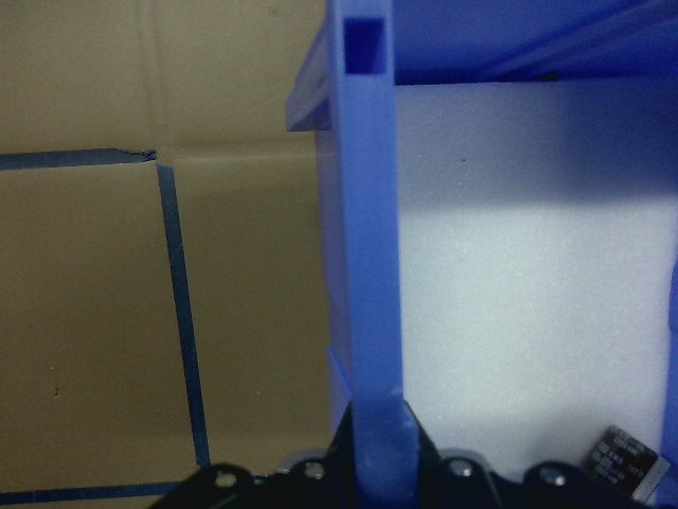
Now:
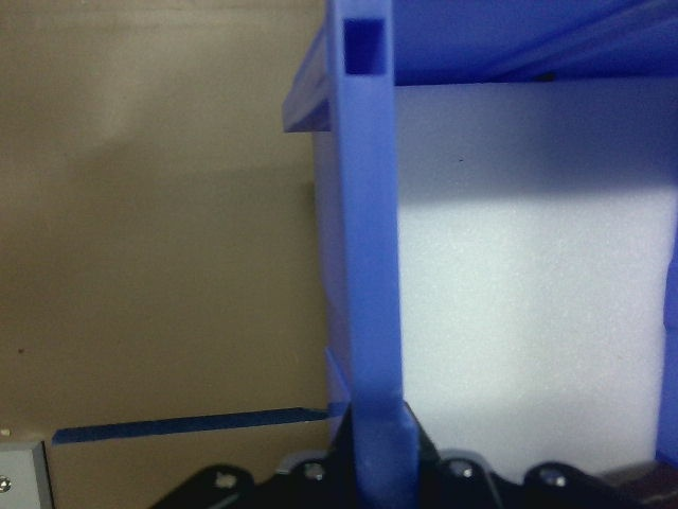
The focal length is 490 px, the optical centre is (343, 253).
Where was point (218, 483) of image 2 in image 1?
on the gripper
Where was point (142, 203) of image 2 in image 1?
out of view
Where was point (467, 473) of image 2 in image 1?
on the gripper
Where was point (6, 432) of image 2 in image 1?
out of view
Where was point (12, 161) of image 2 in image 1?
out of view
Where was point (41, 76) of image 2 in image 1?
out of view
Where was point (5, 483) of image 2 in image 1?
out of view
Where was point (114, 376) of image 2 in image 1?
out of view
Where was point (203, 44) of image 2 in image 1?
out of view
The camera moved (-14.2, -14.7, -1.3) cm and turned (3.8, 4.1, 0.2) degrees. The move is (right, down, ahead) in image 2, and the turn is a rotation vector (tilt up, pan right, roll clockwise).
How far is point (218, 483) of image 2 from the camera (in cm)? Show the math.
Same point in image 1: it moves with the camera, so can't triangulate
Depth ≈ 11.0 cm
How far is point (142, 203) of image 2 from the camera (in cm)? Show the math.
Same point in image 1: out of view, so can't triangulate
Depth ≈ 29.0 cm
